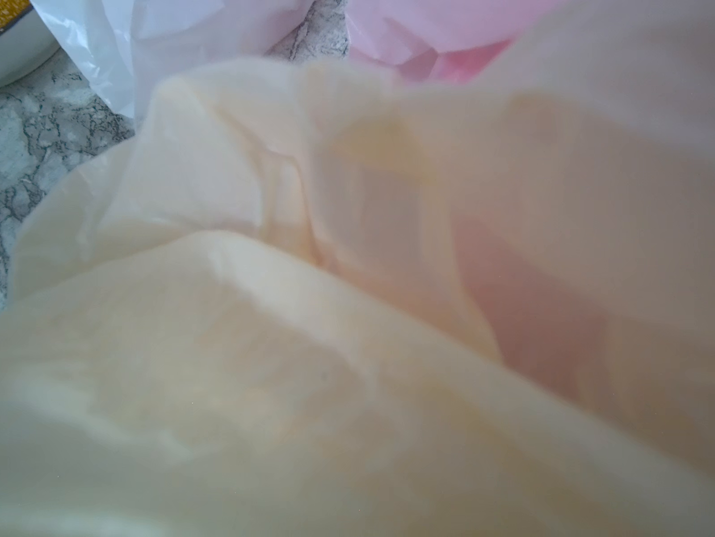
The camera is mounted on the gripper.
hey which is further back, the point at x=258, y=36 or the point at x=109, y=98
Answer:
The point at x=258, y=36 is deeper.
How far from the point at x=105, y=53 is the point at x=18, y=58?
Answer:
Estimated: 6.4 inches.
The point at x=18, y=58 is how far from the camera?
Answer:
I'd estimate 8.4 inches.
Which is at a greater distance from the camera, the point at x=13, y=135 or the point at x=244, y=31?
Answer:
The point at x=13, y=135, by depth.
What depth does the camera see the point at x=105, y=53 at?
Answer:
It's 5.6 inches away.
